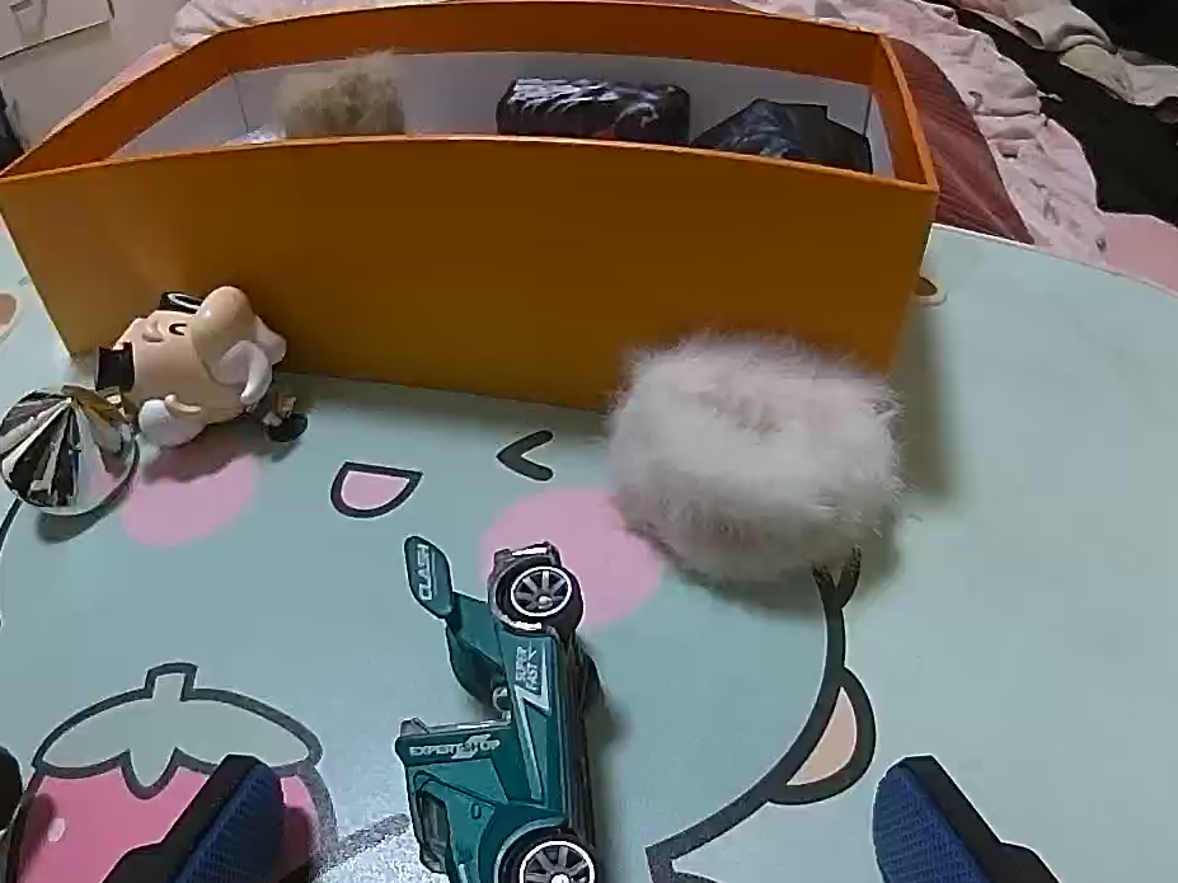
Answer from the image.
**Question:** In the camera image, is it false that the white fluffy puff @ (755, 469) isn't on the green toy car's right?
A: no
B: yes
**Answer:** B

**Question:** Would a sticker reading 'bigger of the pair' be misplaced if it went on the white fluffy puff @ (755, 469) rather than the orange box @ (475, 259)?
A: yes
B: no
**Answer:** A

**Question:** From the camera's view, which side of the white fluffy puff @ (755, 469) should I push, left or right, to slide it away from the cartoon figurine?
A: right
B: left
**Answer:** B

**Question:** If a wiper moved rightward across the whole photo, which would it pass later, the green toy car or the cartoon figurine?
A: the green toy car
B: the cartoon figurine
**Answer:** A

**Question:** In the camera view, does sliding the tan puff @ (342, 94) away from the silver cone mean moving it right or left?
A: right
B: left
**Answer:** A

**Question:** A curtain drawn across the picture starting from the right side would cover which first, the tan puff @ (342, 94) or the silver cone?
A: the silver cone
B: the tan puff
**Answer:** B

